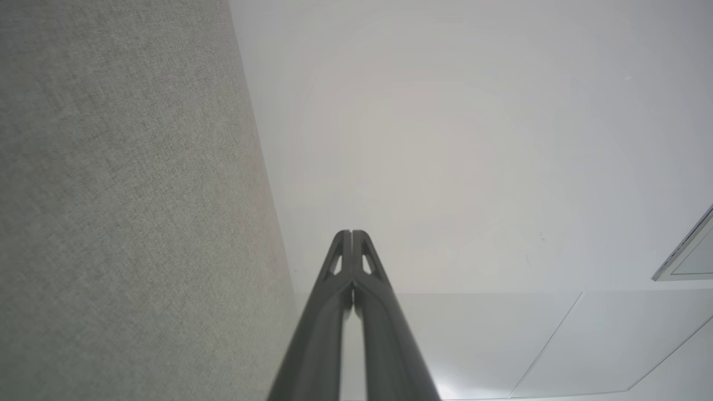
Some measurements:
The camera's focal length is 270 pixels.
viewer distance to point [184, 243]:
8.3 in
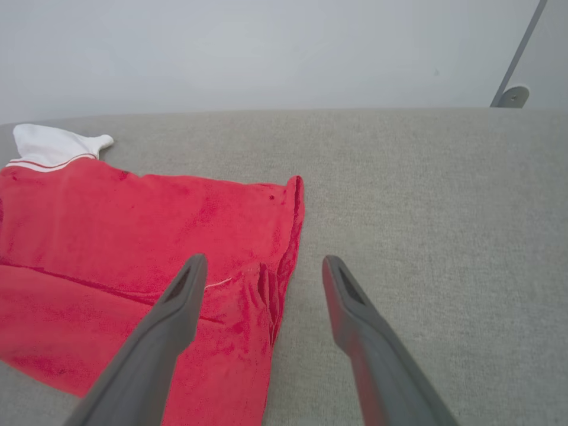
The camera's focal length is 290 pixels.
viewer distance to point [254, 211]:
10.8 in
